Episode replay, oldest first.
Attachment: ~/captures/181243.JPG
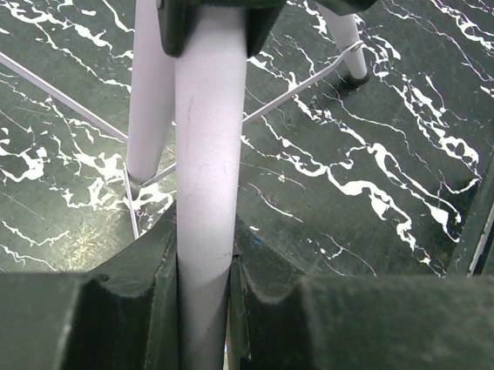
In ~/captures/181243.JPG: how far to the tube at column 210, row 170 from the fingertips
7.9 centimetres
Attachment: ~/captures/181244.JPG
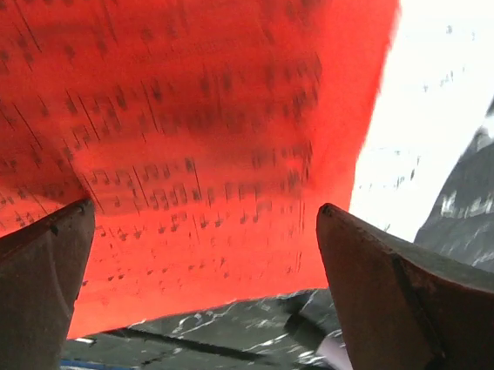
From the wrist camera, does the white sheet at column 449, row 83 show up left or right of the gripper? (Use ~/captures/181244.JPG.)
Right
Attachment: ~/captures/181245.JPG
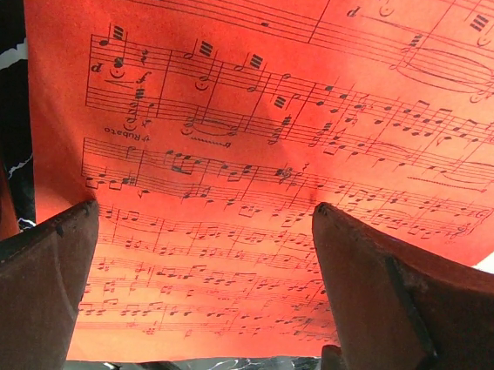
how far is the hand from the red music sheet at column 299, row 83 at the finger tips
6.3 centimetres
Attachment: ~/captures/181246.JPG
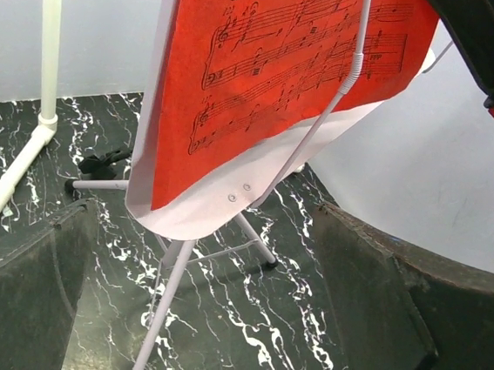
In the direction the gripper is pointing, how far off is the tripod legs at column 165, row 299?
8.0 centimetres
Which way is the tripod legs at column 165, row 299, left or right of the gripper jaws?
Left
